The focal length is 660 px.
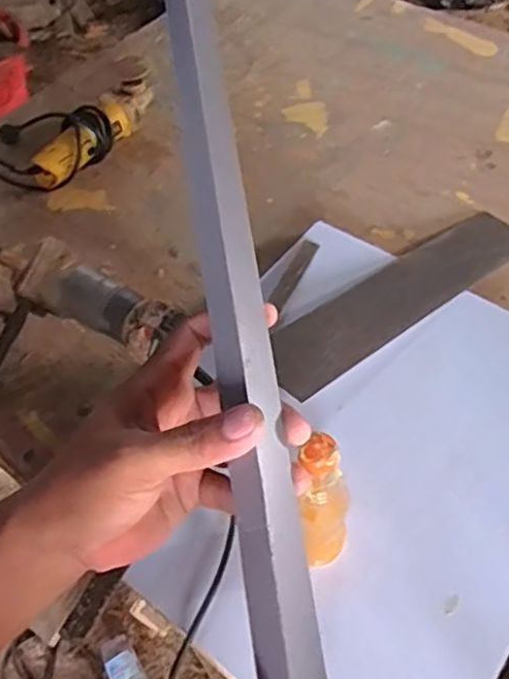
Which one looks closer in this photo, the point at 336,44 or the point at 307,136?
the point at 307,136

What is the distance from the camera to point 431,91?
1.17m

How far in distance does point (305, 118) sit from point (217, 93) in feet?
2.61

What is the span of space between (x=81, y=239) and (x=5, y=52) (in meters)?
1.07

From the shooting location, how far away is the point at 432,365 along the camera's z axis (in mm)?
800

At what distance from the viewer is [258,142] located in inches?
44.00

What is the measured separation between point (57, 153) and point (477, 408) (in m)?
0.74

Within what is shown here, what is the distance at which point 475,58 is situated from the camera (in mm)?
1241

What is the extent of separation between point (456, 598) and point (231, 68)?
3.342ft

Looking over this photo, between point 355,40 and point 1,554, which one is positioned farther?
point 355,40

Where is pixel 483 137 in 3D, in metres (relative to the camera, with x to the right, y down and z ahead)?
(0.381, -0.335, 1.087)

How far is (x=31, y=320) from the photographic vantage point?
89.0 cm

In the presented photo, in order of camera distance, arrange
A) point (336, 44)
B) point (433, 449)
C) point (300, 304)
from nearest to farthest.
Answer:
point (433, 449) < point (300, 304) < point (336, 44)

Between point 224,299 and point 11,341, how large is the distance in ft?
1.90

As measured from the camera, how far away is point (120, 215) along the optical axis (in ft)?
3.39

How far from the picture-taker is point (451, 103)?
1.15 meters

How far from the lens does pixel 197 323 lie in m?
0.37

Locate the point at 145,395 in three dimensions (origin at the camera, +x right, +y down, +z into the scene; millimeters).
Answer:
(-58, 29, 347)

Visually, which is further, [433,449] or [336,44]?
[336,44]

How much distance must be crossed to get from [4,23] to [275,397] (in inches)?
77.86

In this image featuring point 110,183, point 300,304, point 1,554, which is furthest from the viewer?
point 110,183

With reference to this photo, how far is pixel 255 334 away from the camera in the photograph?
350 millimetres

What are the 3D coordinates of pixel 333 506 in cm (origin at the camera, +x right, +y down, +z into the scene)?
(7.0, 14.7, 58.6)
